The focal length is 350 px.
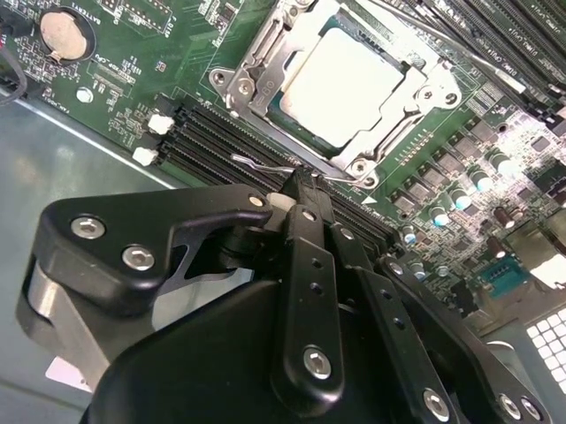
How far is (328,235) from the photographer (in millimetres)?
122

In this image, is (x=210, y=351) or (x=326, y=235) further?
(x=326, y=235)

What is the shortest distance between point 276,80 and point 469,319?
0.589ft

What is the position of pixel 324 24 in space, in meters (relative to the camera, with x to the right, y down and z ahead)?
(0.018, -0.077, 0.143)

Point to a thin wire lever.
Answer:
(247, 162)

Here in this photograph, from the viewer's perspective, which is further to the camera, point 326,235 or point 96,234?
point 326,235

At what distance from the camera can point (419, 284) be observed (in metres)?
0.114

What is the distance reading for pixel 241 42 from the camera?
15.6 centimetres

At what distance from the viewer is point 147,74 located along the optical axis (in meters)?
0.167

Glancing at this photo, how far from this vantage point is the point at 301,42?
14.8 centimetres

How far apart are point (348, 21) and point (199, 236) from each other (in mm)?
111

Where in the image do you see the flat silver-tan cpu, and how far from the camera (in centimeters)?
(346, 78), 15.4 centimeters

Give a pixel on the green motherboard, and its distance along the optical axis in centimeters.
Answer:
[115,63], 16.5 centimeters

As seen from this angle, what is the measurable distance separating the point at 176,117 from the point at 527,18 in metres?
0.156

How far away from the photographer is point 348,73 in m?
0.153

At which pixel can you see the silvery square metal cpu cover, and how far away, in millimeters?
(256,79), 160 millimeters

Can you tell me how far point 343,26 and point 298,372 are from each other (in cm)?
13.8

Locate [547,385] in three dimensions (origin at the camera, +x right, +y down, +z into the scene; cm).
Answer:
(13.3, 8.8, 17.4)

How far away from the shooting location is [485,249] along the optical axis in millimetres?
213

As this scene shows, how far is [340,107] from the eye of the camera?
16.2 centimetres

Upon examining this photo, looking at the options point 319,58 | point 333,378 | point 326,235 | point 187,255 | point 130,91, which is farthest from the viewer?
point 130,91
